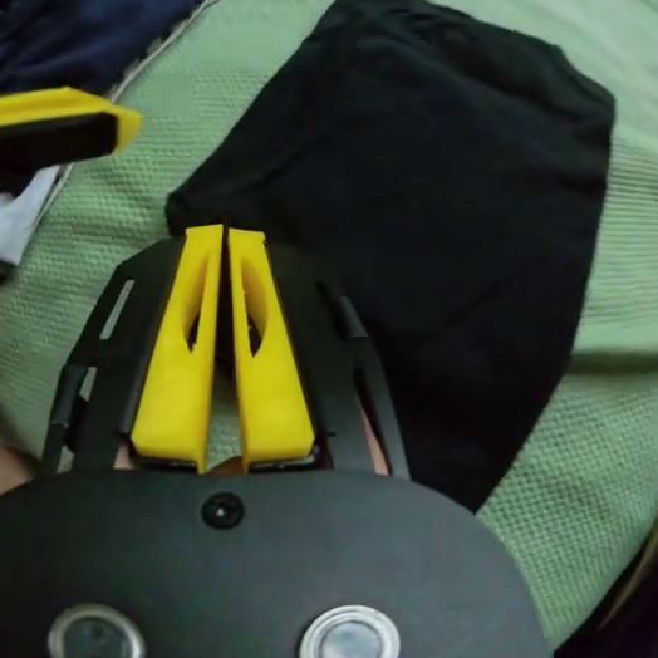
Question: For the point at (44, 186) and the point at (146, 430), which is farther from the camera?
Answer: The point at (44, 186)

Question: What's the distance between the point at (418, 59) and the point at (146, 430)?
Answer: 293mm

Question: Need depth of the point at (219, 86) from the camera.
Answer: 221mm

